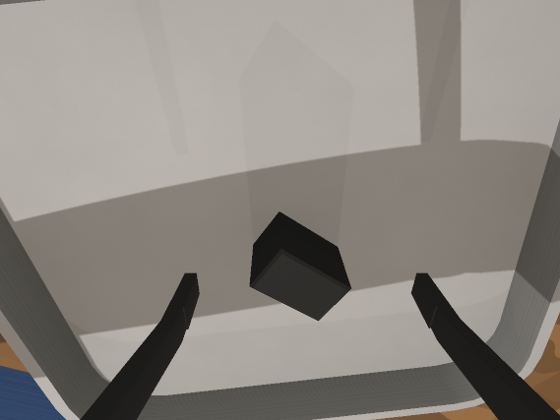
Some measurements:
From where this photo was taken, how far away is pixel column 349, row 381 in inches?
Approximately 9.2 inches

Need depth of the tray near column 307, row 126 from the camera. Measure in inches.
Approximately 5.9 inches

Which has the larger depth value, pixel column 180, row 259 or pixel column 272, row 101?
Pixel column 180, row 259

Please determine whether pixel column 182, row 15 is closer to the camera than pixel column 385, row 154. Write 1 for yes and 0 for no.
1

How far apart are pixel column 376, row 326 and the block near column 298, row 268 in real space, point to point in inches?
Approximately 4.2 inches

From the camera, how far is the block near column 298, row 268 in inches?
Approximately 5.6 inches

